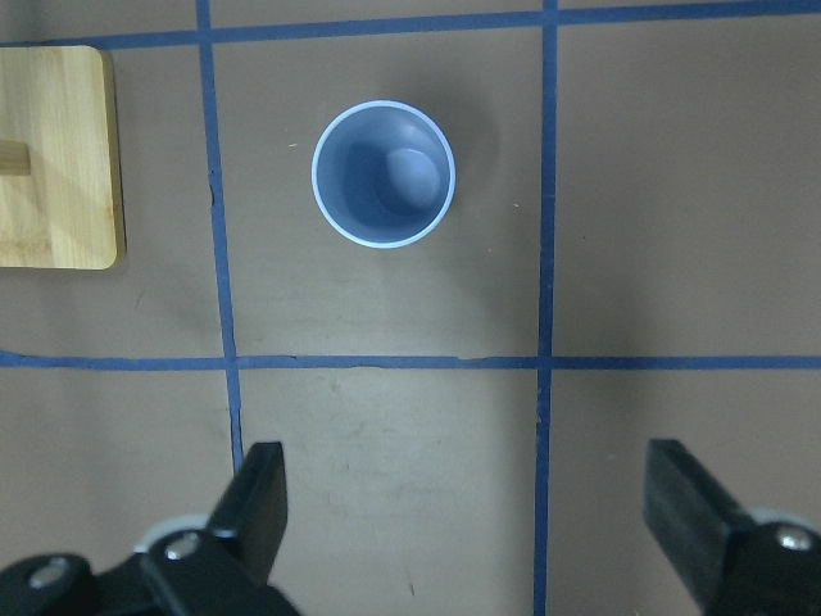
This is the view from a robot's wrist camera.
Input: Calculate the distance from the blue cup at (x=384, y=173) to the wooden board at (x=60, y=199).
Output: About 0.241 metres
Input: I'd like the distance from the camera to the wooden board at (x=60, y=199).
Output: About 0.442 metres
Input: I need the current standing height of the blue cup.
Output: About 0.091 metres
